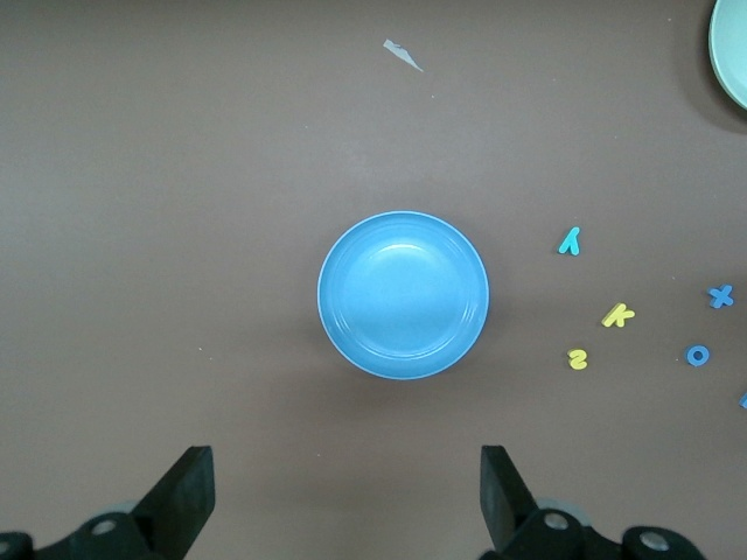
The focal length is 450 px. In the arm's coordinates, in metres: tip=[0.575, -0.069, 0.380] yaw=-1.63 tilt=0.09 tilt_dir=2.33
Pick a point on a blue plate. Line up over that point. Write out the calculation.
Blue plate: at (403, 296)
Where the gripper would land: (388, 287)
Offset right in the picture ≈ 0.017 m
Offset up in the picture ≈ -0.012 m
Picture right, in the arm's axes = (cos(yaw), sin(yaw)) = (cos(-1.63), sin(-1.63)) = (-0.059, -0.998)
Picture up, in the arm's axes = (-sin(yaw), cos(yaw)) = (0.998, -0.059)
Move = offset right × picture right + offset up × picture up = 0.017 × (-0.059, -0.998) + (-0.012) × (0.998, -0.059) = (-0.013, -0.016) m
Target = tip + move = (0.575, -0.069) + (-0.013, -0.016) = (0.562, -0.085) m
Length of the move = √((-0.013)² + (-0.016)²) = 0.021 m
Lined up before the move (within 0.02 m)? 0.021 ≥ 0.02, so no
